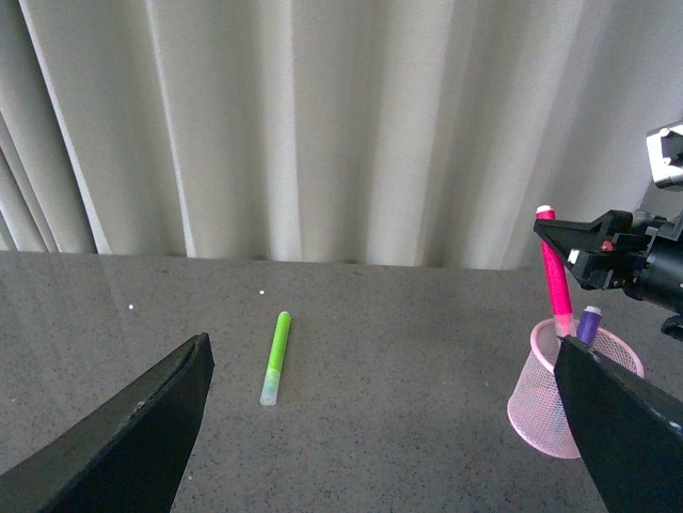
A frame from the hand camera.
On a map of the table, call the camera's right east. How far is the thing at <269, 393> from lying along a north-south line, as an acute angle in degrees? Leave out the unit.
1
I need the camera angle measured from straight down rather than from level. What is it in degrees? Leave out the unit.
59
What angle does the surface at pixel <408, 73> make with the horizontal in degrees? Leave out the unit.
85
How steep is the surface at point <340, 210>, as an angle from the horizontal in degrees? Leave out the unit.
87
